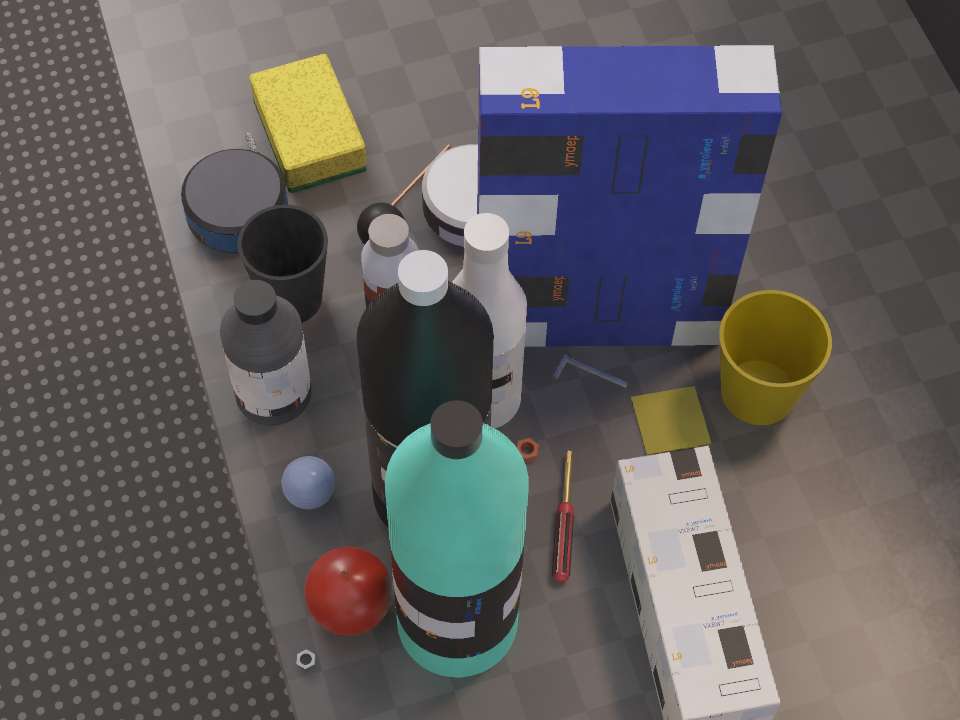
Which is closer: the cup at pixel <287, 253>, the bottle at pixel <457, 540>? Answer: bottle
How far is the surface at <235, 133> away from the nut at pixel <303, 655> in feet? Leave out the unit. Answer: 1.6
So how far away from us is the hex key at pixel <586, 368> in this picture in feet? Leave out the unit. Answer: 4.4
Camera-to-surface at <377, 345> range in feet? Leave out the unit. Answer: 3.5
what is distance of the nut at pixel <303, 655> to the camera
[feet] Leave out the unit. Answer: 4.0
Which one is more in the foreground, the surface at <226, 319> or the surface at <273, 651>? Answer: surface at <226, 319>
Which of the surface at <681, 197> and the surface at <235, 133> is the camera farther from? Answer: surface at <235, 133>
